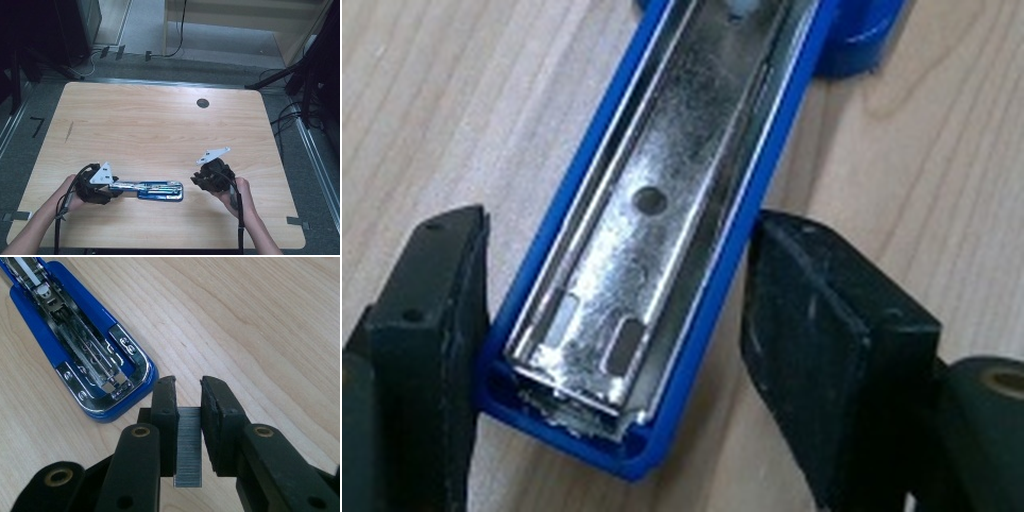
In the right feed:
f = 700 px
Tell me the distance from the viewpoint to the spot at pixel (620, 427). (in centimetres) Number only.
9.9
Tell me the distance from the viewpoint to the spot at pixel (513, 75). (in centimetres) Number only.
13.3
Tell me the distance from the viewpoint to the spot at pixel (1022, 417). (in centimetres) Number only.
6.9
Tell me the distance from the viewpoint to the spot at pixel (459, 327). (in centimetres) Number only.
7.8
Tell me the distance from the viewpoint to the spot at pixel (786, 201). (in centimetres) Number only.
12.9
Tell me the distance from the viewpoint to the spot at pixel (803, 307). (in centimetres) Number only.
8.6
